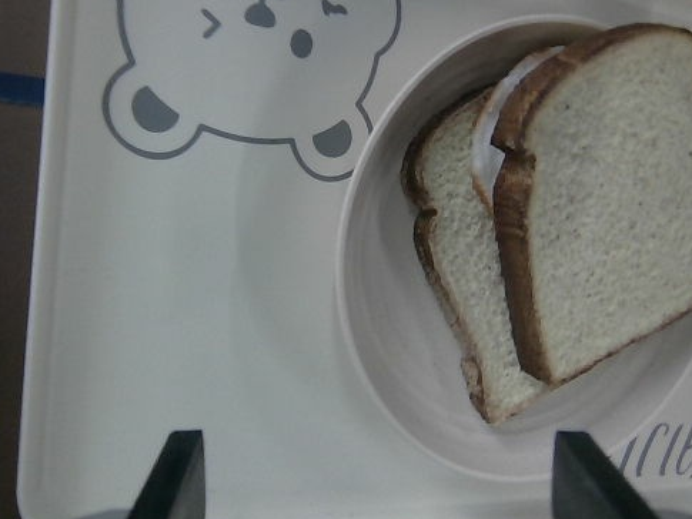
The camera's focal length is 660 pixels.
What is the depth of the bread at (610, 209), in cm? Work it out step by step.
Physical size ≈ 13.4 cm
Edges: (603, 31), (616, 350)
Size in the image = √((616 − 603)² + (350 − 31)²) = 319 px
Distance = focal length × physical size ÷ size in the image = 660 × 13.4 ÷ 319 = 27.7 cm
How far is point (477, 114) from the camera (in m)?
0.26
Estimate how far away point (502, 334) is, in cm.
27.6
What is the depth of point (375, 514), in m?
0.30
